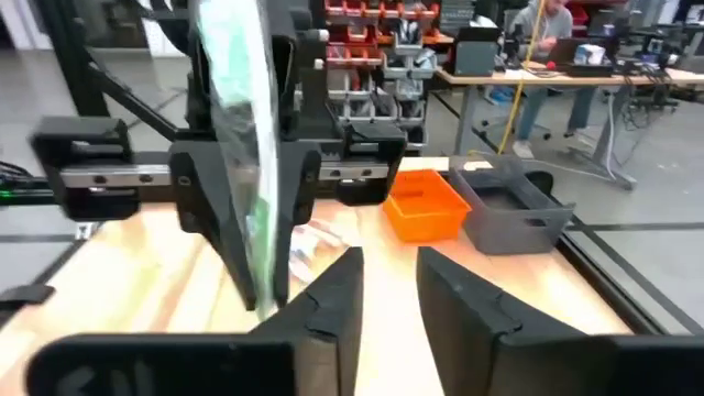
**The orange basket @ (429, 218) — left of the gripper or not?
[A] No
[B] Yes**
[A] No

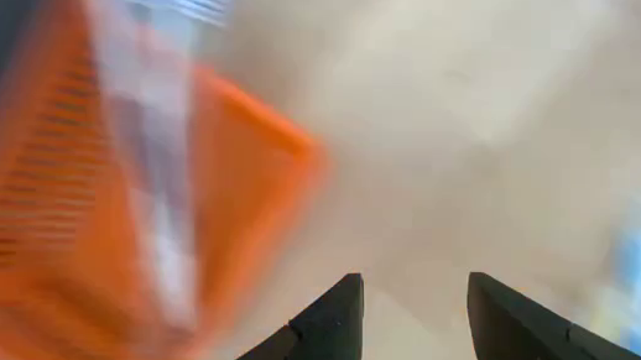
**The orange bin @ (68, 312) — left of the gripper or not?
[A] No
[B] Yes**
[B] Yes

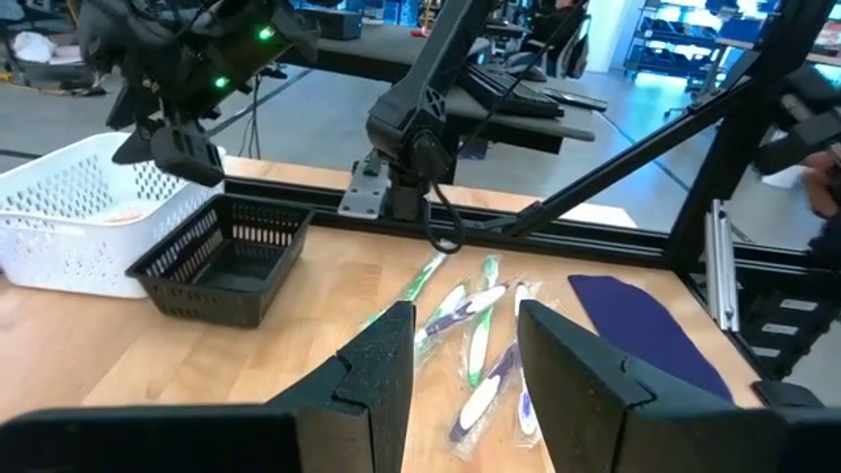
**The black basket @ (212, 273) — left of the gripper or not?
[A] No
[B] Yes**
[B] Yes

